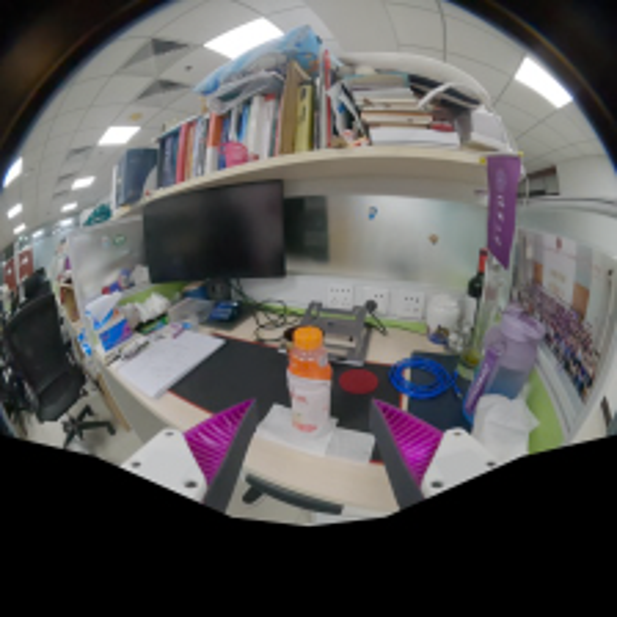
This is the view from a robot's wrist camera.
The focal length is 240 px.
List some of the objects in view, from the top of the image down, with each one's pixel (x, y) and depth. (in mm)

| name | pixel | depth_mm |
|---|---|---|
| book | [307, 106] | 444 |
| book | [257, 108] | 470 |
| book | [392, 117] | 356 |
| book | [213, 136] | 541 |
| book | [381, 136] | 385 |
| black computer monitor | [218, 232] | 733 |
| dark wine bottle | [475, 287] | 549 |
| white paper notebook | [166, 362] | 568 |
| orange capped bottle | [309, 373] | 320 |
| black desk mat | [235, 373] | 550 |
| red round coaster | [353, 381] | 510 |
| blue coiled cable | [444, 381] | 462 |
| black desk mat | [444, 411] | 387 |

